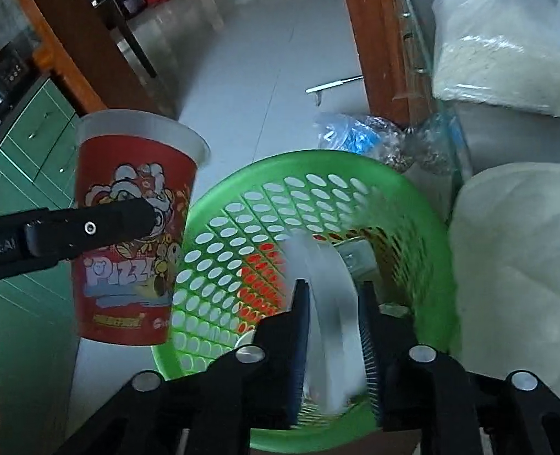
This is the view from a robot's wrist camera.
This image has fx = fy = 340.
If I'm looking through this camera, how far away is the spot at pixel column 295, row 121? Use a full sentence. Relative to the camera, the spot at pixel column 295, row 121 sits at a depth of 142.5cm.
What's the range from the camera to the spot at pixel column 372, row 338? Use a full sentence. The spot at pixel column 372, row 338 appears at a camera distance of 8.6cm.
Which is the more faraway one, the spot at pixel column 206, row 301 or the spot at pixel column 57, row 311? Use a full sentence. Given the spot at pixel column 206, row 301 and the spot at pixel column 57, row 311, the farther one from the lens is the spot at pixel column 57, row 311.
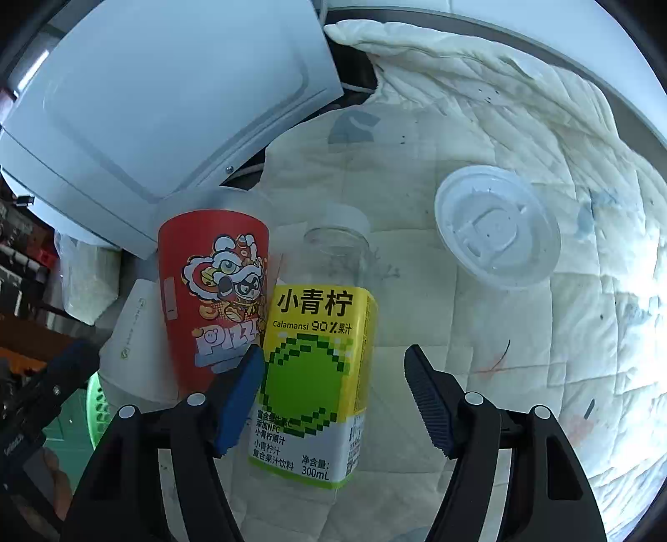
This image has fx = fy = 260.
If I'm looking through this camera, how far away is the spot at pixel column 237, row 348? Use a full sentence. Relative to the camera, the spot at pixel column 237, row 348 sits at a depth of 12.0cm.
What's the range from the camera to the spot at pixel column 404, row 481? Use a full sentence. The spot at pixel column 404, row 481 appears at a camera distance of 11.6cm.
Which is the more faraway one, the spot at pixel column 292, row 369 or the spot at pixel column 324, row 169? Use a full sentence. Given the spot at pixel column 292, row 369 and the spot at pixel column 324, row 169, the farther one from the lens is the spot at pixel column 324, row 169.
